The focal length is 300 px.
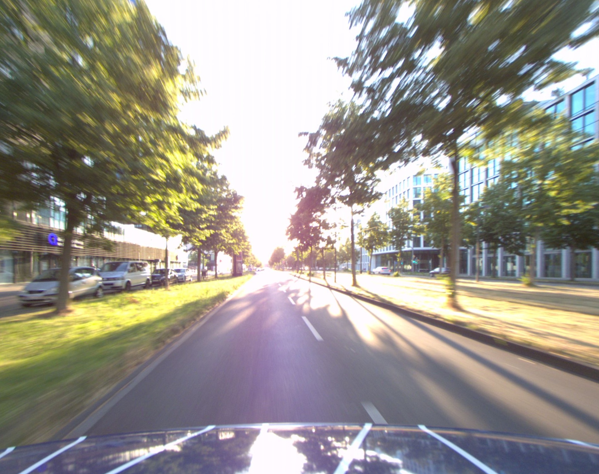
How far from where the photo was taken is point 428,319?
27.0ft

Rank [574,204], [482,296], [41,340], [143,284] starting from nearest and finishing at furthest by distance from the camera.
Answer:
[41,340]
[482,296]
[143,284]
[574,204]

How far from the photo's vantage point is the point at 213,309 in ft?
36.6

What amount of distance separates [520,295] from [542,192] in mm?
8766

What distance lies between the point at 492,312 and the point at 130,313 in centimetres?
1211

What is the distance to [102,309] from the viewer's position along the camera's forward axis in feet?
33.5

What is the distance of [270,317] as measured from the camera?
931 centimetres

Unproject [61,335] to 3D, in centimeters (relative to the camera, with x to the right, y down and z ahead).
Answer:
(-571, 233, 642)

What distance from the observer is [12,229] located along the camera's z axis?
5.46 meters

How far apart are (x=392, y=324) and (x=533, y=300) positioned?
834 centimetres

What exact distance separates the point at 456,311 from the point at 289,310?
5.31 metres

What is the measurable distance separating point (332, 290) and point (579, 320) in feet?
37.3

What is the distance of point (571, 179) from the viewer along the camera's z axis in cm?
1928

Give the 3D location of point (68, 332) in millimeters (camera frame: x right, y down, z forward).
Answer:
(-5921, 2412, 6914)

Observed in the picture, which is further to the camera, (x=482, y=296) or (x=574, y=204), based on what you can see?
(x=574, y=204)

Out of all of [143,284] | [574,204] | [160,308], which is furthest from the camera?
[574,204]

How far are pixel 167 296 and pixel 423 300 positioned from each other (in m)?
12.2

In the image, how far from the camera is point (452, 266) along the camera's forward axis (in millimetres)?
9622

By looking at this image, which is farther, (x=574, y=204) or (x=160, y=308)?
(x=574, y=204)

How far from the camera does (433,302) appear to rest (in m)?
12.2

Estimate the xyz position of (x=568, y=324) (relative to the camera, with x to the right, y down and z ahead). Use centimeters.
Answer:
(678, 228, 842)

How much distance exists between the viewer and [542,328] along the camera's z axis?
7564 millimetres

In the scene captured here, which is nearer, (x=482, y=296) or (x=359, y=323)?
(x=359, y=323)
